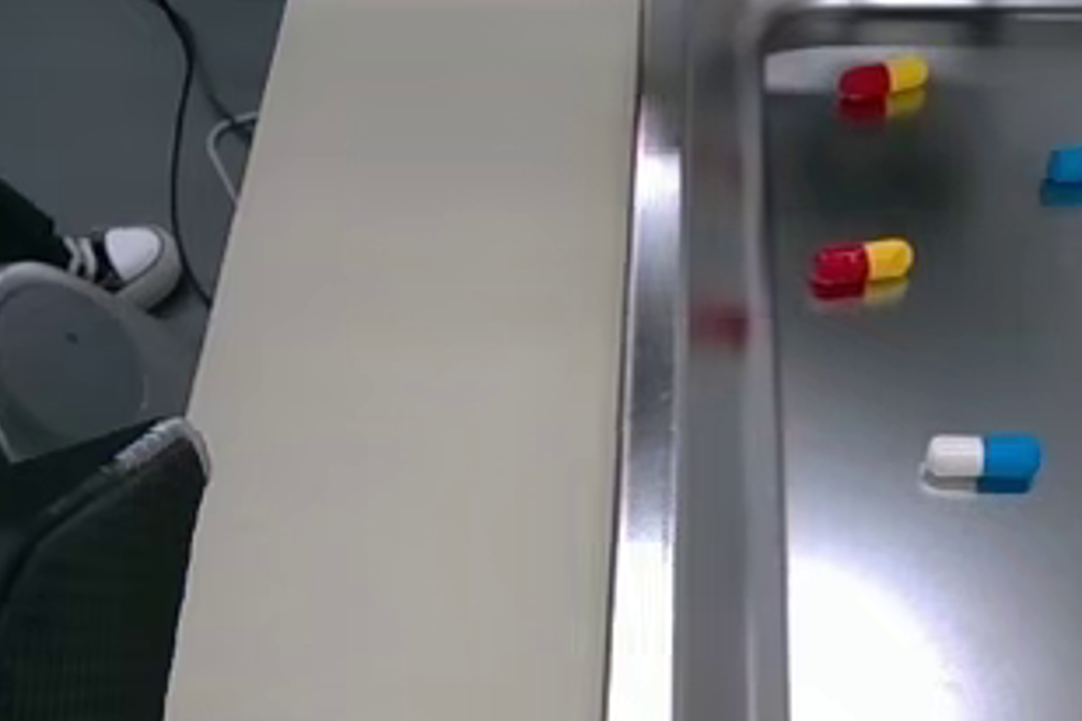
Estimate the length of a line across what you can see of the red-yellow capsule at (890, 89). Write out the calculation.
Physical span ≈ 2.1 cm
Opposite edges: (838, 89), (926, 89)
Span in pixels = 926 − 838 = 88 px
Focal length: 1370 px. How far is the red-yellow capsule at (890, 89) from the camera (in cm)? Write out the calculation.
Distance from the camera = focal length × physical span ÷ span in pixels = 1370 × 2.1 ÷ 88 = 32.7 cm
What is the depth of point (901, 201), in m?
0.29
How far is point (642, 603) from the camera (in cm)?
20.6
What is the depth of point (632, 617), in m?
0.20
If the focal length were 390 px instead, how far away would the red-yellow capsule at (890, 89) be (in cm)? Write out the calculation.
Distance from the camera = focal length × physical span ÷ span in pixels = 390 × 2.1 ÷ 88 = 9.3 cm
